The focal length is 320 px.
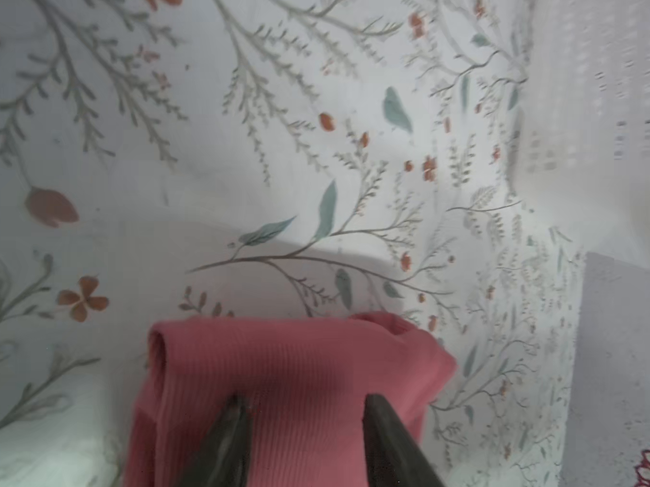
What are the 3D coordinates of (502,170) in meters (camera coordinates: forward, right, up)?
(0.295, 0.159, 0.062)

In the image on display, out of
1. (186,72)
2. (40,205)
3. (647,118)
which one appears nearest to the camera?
(40,205)

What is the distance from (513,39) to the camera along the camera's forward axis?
0.289 m

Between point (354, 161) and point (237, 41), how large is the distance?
7.5 centimetres

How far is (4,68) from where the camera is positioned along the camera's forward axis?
0.078m

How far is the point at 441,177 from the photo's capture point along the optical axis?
22.6cm

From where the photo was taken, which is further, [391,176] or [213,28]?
[391,176]

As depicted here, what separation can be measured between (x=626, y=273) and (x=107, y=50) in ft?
2.409

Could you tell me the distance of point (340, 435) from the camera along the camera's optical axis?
11.2cm

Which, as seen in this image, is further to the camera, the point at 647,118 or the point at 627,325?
the point at 627,325

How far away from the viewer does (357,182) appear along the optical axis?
0.557 feet

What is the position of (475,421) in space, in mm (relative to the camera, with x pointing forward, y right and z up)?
(296, 131, -146)

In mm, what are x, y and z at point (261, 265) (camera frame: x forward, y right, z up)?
(136, -27, -8)

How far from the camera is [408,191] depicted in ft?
0.661

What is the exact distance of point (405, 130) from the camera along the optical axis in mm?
194

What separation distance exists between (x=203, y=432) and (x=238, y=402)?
0.040 ft

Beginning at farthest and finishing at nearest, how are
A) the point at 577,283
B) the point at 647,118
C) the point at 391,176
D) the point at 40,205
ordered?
the point at 577,283
the point at 647,118
the point at 391,176
the point at 40,205

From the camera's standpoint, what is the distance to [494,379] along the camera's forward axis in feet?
1.045

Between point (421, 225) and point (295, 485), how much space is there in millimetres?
155

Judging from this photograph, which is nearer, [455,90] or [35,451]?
[35,451]

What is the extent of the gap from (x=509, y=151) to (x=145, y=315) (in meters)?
0.318

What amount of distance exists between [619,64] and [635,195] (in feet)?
0.305

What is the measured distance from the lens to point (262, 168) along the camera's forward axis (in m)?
0.131
